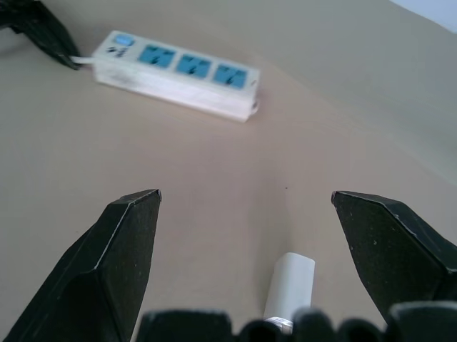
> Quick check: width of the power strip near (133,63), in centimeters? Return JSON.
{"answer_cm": 6.5}
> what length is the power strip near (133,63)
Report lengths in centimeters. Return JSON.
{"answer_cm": 17.6}
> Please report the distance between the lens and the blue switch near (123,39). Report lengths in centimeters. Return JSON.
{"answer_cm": 31.2}
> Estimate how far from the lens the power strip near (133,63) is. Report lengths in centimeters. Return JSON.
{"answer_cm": 29.4}
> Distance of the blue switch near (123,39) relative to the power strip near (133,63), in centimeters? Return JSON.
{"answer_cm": 4.2}
